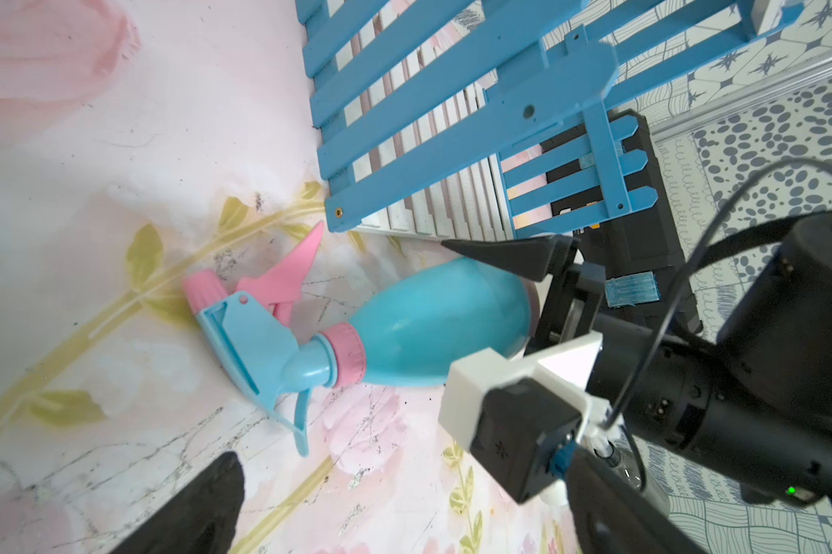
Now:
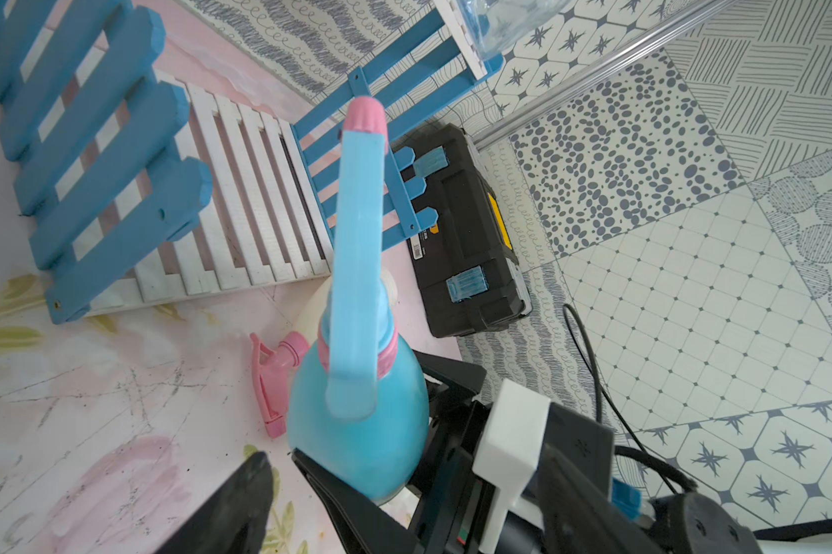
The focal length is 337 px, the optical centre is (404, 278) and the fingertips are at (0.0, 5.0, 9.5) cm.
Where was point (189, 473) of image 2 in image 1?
[405, 406]
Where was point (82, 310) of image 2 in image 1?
[357, 223]
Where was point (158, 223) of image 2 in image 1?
[517, 123]
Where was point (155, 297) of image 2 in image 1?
[398, 227]
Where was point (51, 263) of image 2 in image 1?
[334, 174]
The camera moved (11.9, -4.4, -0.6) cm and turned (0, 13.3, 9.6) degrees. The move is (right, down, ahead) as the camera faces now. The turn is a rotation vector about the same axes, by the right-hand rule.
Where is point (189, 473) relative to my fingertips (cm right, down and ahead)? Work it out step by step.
Match in image 1: (405, 406)
Lens distortion: small
With the camera's turn undone = (405, 406) rotated by (0, -13.3, -9.6) degrees = (348, 413)
Disparity in x = 348 - 189 = 159 px
Pixels from centre = 348 - 404 = -56 px
Depth = (focal length * move right - pixels from centre * move ahead) / disparity = (337 * 11.9 - (-56) * (-0.6)) / 159 = (4010.3 - 33.6) / 159 = 3976.7 / 159 = 25.0 cm
Right of the camera: about -16.0 cm
Down from the camera: about 13.6 cm
Offset = (right, down, depth) - fingertips = (-16.0, 13.6, 25.0) - (0.0, 5.0, 9.5) = (-16.0, 8.6, 15.5) cm
Between the fingers? no
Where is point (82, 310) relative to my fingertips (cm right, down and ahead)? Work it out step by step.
Match in image 1: (357, 223)
Lens distortion: small
With the camera's turn undone = (357, 223) rotated by (0, -13.3, -9.6) degrees = (264, 235)
Disparity in x = 264 - 82 = 182 px
Pixels from centre = 264 - 404 = -140 px
Depth = (focal length * move right - pixels from centre * move ahead) / disparity = (337 * 11.9 - (-140) * (-0.6)) / 182 = (4010.3 - 84) / 182 = 3926.3 / 182 = 21.6 cm
Right of the camera = (x - centre x) * depth / focal length = (82 - 404) * 21.6 / 337 = -20.6 cm
Down from the camera = (y - centre y) * depth / focal length = (310 - 278) * 21.6 / 337 = 2.1 cm
Offset = (right, down, depth) - fingertips = (-20.6, 2.1, 21.6) - (0.0, 5.0, 9.5) = (-20.6, -2.9, 12.1) cm
Between the fingers? no
